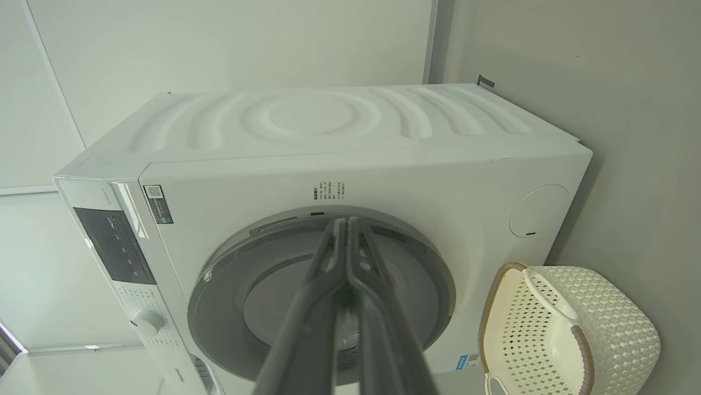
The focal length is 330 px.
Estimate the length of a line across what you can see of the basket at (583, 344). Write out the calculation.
True size ≈ 30.1 cm
Endpoints: (479, 344), (659, 344)
Size in pixels = 659 - 479 = 180 px
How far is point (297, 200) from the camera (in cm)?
46.1
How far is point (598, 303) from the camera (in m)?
0.452
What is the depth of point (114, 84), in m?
0.932
